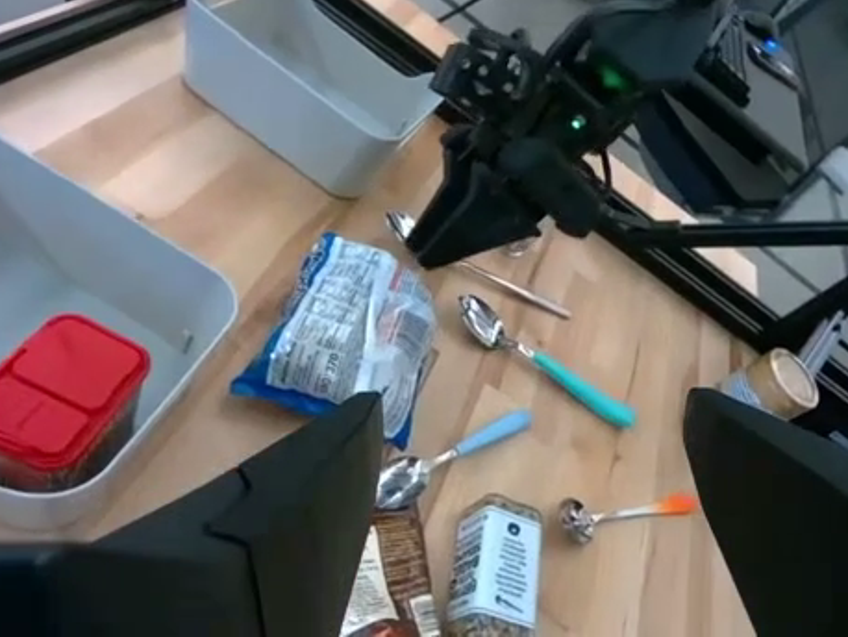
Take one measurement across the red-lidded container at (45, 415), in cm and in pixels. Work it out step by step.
Physical size ≈ 6.1 cm
Opposite edges: (8, 359), (104, 464)
Apparent size = √((104 - 8)² + (464 - 359)²) = 142 px
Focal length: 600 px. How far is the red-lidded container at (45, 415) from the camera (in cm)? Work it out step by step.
Depth = focal length × physical size / apparent size = 600 × 6.1 / 142 = 25.8 cm
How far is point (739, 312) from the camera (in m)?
0.738
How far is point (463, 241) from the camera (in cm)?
38.9
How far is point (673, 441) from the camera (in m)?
0.568
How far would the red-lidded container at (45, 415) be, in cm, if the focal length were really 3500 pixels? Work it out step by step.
Depth = focal length × physical size / apparent size = 3500 × 6.1 / 142 = 150.4 cm
